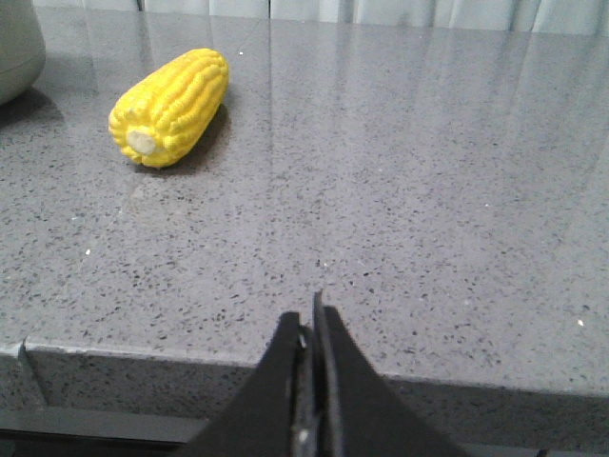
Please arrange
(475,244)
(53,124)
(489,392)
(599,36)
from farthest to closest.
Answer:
(599,36) → (53,124) → (475,244) → (489,392)

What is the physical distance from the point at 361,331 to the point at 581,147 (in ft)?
0.872

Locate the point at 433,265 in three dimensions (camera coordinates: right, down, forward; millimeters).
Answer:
(64, 23, 229)

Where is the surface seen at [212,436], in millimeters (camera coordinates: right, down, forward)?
(-12, 31, 67)

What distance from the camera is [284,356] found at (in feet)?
0.294

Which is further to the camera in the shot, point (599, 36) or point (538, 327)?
point (599, 36)

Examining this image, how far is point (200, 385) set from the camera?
18.4cm

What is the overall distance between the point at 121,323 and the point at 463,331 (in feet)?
0.458

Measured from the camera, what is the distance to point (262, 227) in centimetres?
25.1

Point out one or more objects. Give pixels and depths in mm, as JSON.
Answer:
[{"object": "corn", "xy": [170, 94], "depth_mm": 288}]

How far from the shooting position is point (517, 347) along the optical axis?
7.42 inches

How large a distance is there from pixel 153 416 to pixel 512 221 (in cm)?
20.8

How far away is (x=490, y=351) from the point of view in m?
0.185

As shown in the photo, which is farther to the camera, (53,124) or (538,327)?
(53,124)

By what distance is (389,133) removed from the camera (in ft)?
1.192

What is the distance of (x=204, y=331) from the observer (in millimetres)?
188

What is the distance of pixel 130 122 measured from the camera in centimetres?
27.5
